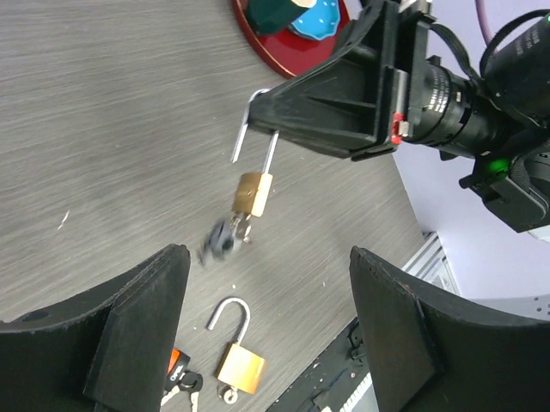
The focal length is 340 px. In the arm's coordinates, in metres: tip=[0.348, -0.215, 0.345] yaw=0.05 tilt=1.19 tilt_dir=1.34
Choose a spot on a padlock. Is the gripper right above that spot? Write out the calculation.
Padlock: pixel (241, 366)
Where the gripper would land: (114, 270)
Gap right in the picture ~ 0.178 m
Gap up in the picture ~ -0.131 m
Picture right, in the arm's axes = (cos(yaw), sin(yaw)) = (cos(0.05), sin(0.05)) = (0.999, 0.050)
Picture up, in the arm's axes = (-sin(yaw), cos(yaw)) = (-0.050, 0.999)
Move = gap right * picture right + gap up * picture up = 0.178 * (0.999, 0.050) + (-0.131) * (-0.050, 0.999) = (0.184, -0.122) m
New position = tip + move = (0.348, -0.215) + (0.184, -0.122) = (0.532, -0.337) m
Distance to move = sqrt(0.184**2 + (-0.122)**2) = 0.221 m
Lined up (within 0.02 m)? 0.221 >= 0.02, so no
